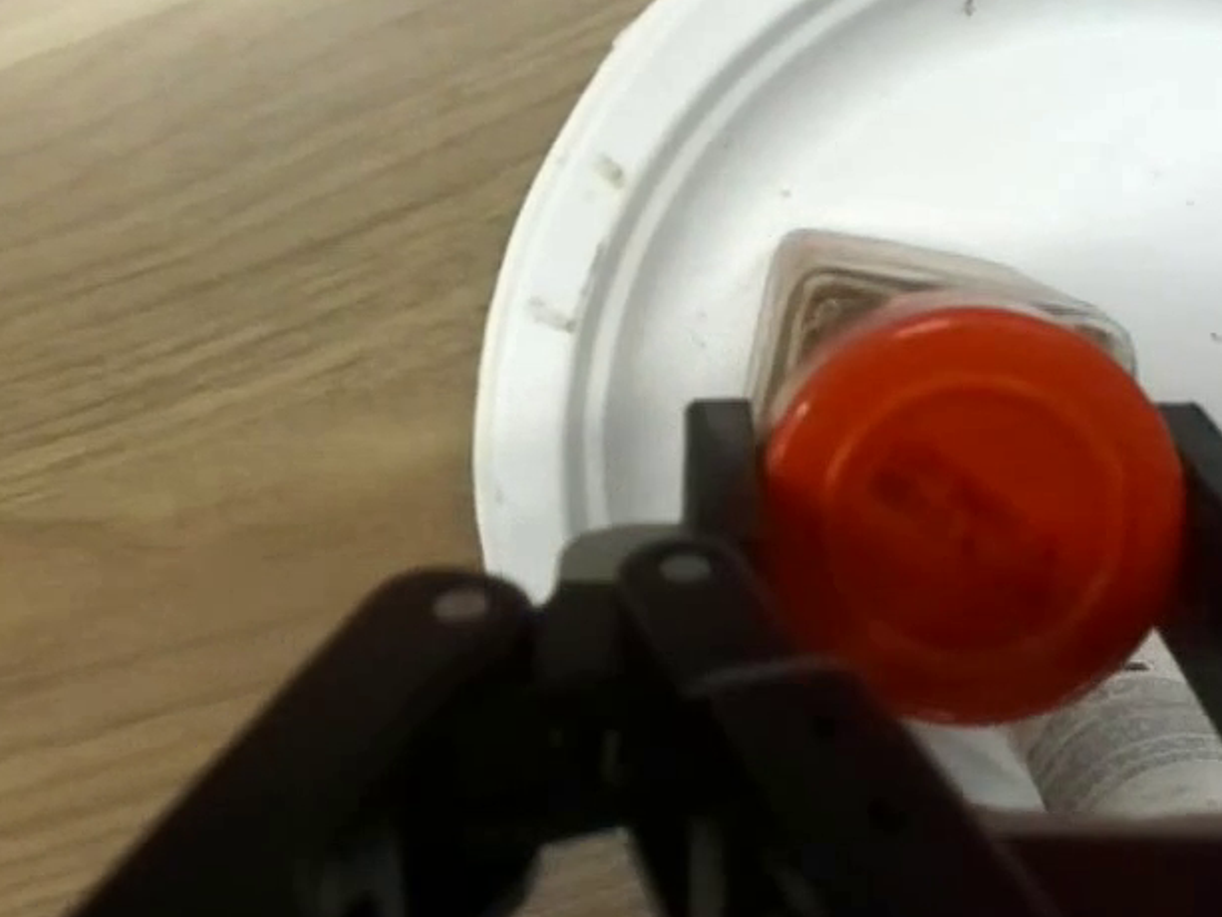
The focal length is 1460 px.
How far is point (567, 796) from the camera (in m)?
0.117
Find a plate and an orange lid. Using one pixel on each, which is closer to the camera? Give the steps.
Plate: at (1167, 38), depth ≈ 24.7 cm
Orange lid: at (971, 461), depth ≈ 14.6 cm
Compare the depths: 14.6 < 24.7
Answer: orange lid
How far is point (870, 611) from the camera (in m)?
0.148
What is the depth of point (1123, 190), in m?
0.253
